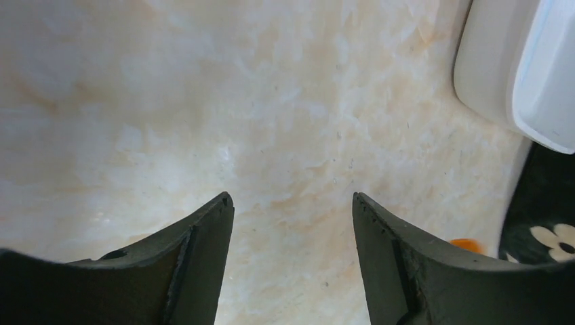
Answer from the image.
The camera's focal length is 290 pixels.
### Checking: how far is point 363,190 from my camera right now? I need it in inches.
12.6 inches

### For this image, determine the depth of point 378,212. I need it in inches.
4.5 inches

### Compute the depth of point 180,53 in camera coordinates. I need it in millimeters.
182 millimeters

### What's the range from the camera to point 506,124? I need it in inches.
12.9 inches

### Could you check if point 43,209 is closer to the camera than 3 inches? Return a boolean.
false

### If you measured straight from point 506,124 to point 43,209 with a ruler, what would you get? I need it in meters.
0.424 meters

